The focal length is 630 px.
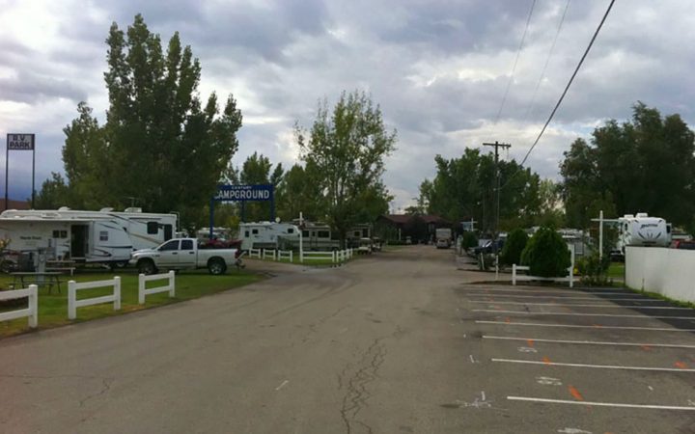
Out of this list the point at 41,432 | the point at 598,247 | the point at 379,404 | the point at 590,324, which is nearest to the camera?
the point at 41,432

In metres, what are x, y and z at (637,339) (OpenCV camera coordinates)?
(5.75, 2.42, 12.48)

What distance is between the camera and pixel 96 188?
3912 cm

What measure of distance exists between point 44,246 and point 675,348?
27.6 meters

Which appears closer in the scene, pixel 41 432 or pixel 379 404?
pixel 41 432

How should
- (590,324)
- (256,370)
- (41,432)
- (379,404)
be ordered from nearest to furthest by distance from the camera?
(41,432) → (379,404) → (256,370) → (590,324)

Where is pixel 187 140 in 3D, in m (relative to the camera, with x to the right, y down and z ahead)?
(-8.98, -4.31, 35.38)

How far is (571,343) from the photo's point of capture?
11.7 metres

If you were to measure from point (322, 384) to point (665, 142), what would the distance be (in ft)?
200

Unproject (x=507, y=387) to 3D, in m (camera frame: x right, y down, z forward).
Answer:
(2.06, 2.20, 8.12)

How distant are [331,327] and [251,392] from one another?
19.0ft

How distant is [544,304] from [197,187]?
22.2 meters

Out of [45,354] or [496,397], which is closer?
[496,397]

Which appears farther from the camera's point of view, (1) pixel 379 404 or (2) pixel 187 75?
(2) pixel 187 75

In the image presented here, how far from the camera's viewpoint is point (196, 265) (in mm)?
30703

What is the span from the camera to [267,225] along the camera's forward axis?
5678 centimetres

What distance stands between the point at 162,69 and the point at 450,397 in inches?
1271

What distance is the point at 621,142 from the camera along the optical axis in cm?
6038

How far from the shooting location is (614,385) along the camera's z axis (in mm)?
8367

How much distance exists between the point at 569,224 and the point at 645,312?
4067 cm

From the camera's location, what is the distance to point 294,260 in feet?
149

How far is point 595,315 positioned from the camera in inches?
642

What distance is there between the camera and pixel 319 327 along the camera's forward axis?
43.8ft
